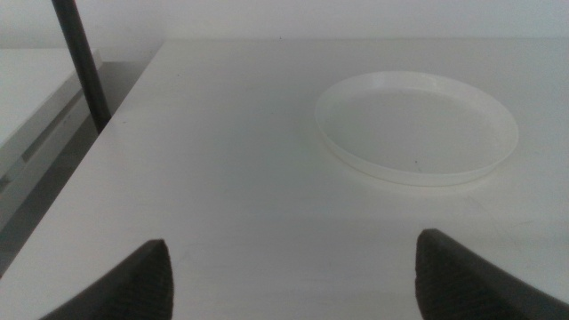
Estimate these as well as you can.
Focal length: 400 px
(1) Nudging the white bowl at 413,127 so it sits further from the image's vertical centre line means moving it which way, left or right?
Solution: right
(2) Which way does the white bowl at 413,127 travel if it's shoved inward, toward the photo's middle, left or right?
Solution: left
